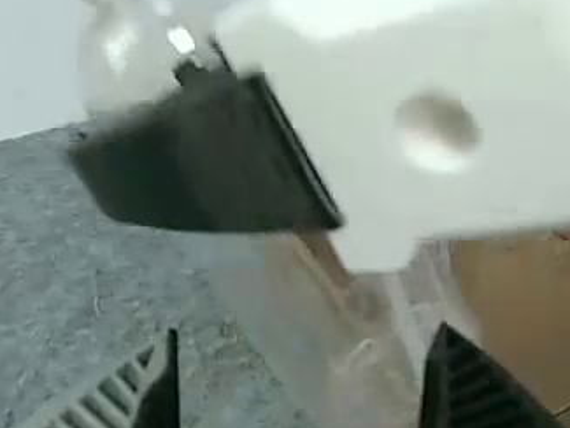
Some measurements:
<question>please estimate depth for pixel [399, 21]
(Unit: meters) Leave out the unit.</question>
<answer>0.083</answer>
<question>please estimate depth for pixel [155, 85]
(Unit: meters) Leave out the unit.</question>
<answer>0.137</answer>
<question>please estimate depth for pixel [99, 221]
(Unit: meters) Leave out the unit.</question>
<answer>0.374</answer>
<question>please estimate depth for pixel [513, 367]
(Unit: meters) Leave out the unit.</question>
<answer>0.304</answer>
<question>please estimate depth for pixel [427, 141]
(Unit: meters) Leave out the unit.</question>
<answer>0.089</answer>
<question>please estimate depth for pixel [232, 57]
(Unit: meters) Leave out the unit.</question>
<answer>0.101</answer>
